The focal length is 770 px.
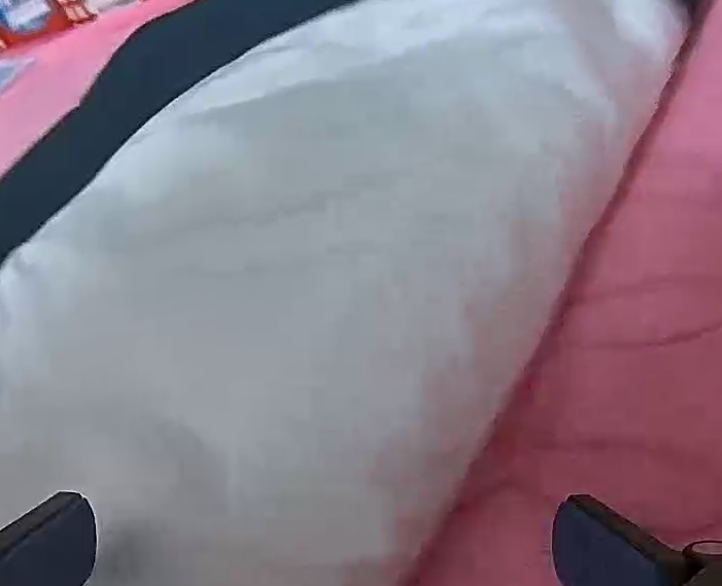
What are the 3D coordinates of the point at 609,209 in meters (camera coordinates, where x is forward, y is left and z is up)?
(0.219, -0.073, 0.025)

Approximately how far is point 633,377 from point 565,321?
26 millimetres

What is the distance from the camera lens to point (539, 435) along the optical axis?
0.578 feet

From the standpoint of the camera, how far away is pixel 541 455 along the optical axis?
0.172 meters

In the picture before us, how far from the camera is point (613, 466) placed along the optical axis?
16.2cm

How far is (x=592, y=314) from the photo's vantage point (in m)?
0.195

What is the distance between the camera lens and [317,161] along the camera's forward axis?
0.200 metres

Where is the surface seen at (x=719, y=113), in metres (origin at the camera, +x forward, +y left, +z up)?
(0.229, -0.117, 0.059)

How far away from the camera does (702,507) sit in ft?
0.480

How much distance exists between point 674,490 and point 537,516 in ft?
0.101

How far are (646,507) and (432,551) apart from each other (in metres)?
0.048

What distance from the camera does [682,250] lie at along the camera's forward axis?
0.197 metres

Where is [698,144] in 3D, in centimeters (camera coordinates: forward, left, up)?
(22.3, -10.5, 4.7)

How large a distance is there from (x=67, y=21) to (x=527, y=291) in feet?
1.843

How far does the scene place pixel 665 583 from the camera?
3.49 inches

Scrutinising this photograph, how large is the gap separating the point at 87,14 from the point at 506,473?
55.8cm

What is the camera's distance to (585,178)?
7.78 inches
